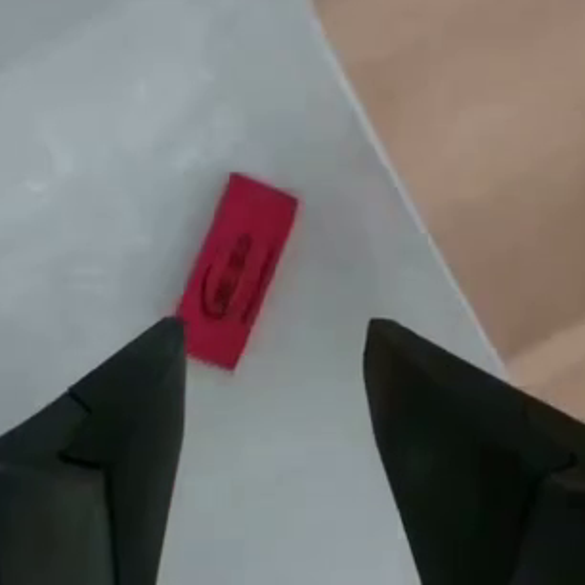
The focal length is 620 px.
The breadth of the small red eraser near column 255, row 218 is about 2 cm.
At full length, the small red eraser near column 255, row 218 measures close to 5 cm.
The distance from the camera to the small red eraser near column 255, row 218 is 16 cm.
